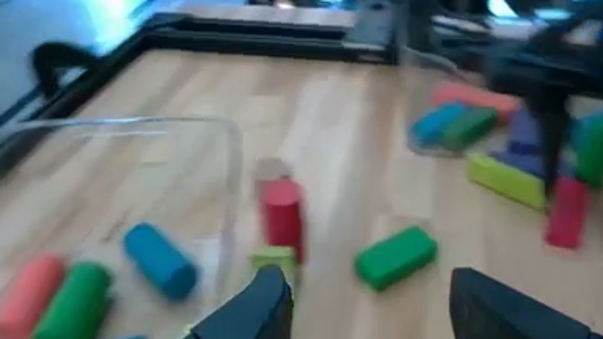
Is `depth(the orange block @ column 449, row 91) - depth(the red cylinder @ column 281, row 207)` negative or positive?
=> positive
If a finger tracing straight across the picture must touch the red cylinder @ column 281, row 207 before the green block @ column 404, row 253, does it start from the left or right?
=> left
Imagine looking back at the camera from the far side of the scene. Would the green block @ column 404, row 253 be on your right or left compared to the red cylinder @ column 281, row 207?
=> left
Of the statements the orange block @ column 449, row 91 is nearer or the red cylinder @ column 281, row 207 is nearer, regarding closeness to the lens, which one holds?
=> the red cylinder is nearer
